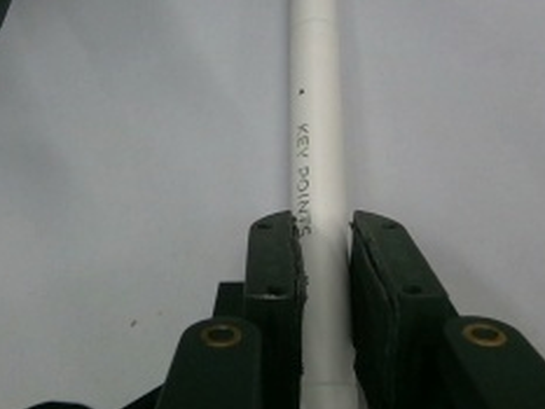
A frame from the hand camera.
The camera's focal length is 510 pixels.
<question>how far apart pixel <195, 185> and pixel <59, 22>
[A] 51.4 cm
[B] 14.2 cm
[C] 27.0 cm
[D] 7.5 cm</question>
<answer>D</answer>
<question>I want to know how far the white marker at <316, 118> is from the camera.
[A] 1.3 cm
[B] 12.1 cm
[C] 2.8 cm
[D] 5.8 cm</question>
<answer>B</answer>
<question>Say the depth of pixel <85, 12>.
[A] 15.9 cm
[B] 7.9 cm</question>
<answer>A</answer>
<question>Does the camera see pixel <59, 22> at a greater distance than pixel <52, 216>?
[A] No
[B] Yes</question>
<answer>B</answer>
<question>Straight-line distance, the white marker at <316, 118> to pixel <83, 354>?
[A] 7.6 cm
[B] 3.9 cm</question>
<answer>A</answer>
